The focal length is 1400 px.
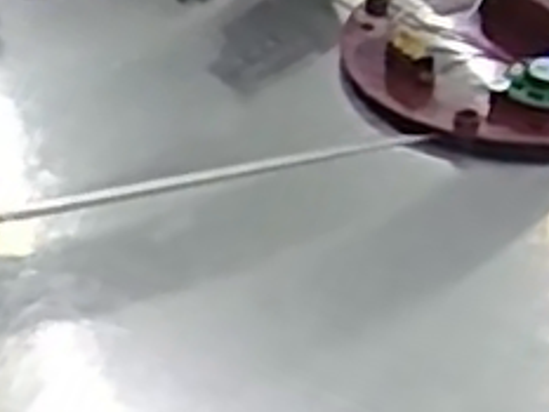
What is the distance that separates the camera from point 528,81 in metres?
0.45

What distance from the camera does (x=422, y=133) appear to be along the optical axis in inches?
17.43

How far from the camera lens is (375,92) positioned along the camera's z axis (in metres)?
0.45

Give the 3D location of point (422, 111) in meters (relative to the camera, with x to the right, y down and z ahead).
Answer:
(0.048, -0.030, 0.447)

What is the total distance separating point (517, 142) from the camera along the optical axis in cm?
43.4

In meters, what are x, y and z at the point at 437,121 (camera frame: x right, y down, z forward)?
(0.052, -0.027, 0.445)

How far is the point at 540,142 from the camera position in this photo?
1.424 ft

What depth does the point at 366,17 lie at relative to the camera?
49.4cm

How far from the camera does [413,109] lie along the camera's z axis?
0.45 meters

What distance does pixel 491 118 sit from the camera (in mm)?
439

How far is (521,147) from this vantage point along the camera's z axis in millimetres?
434
